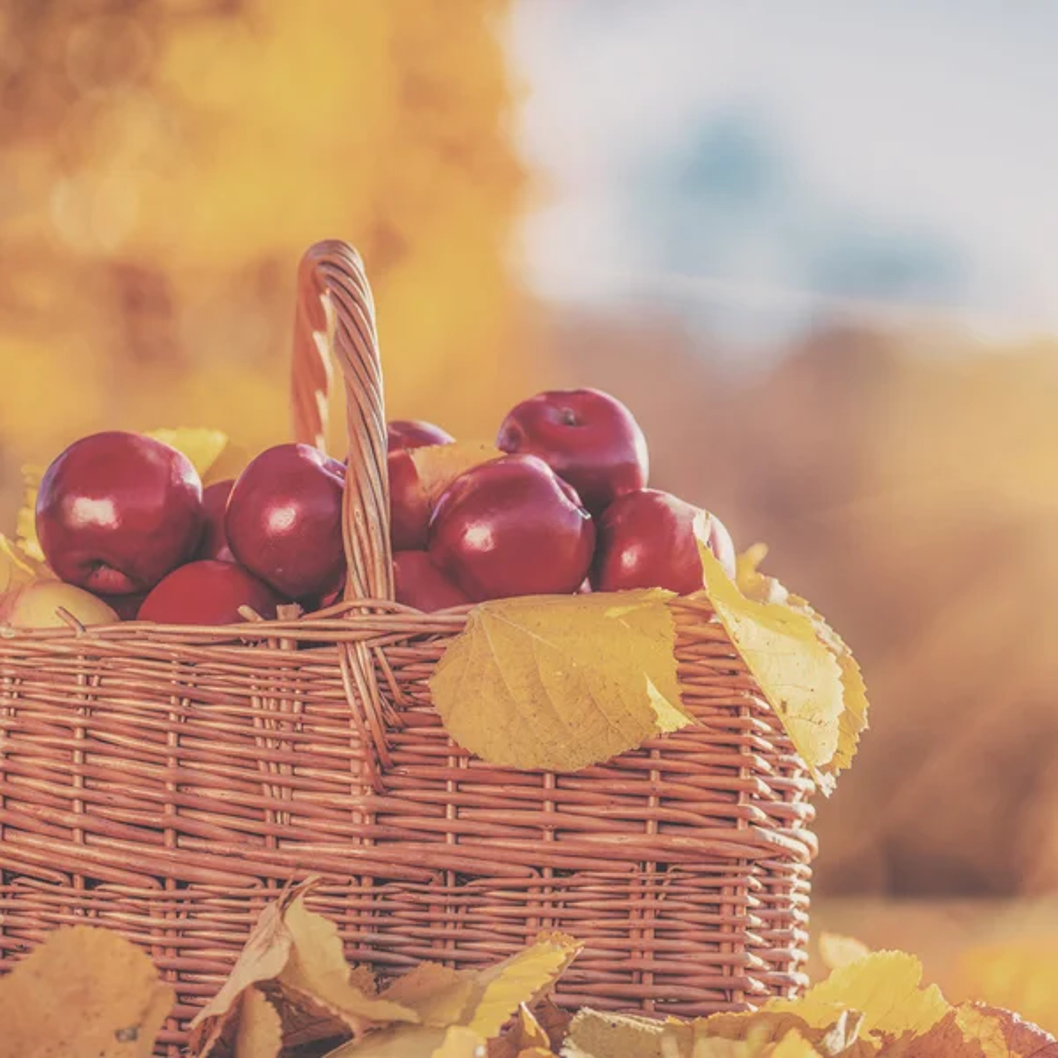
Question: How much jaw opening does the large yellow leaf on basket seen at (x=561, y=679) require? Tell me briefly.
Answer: It measures about 103 mm.

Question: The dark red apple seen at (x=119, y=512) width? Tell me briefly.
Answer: Looks like 76 mm.

